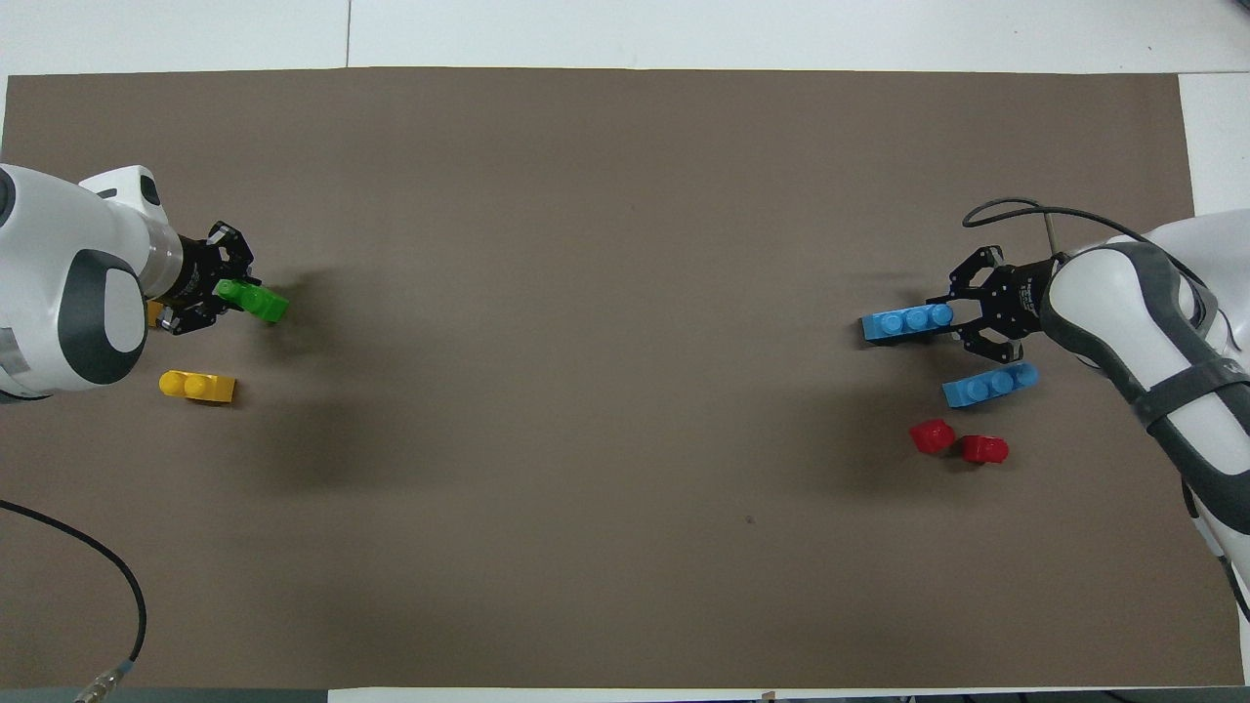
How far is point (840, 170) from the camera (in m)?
0.885
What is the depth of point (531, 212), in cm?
87.8
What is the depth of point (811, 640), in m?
0.815
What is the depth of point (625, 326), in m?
0.860
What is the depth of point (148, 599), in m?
0.824
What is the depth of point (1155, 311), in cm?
48.2
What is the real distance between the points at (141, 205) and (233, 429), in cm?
32.3
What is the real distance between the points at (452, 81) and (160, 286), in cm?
44.5
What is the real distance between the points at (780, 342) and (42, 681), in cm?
99.2
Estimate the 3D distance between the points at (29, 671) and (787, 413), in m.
0.976
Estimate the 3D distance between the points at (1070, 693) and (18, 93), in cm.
157.6
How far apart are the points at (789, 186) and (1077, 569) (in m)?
0.598
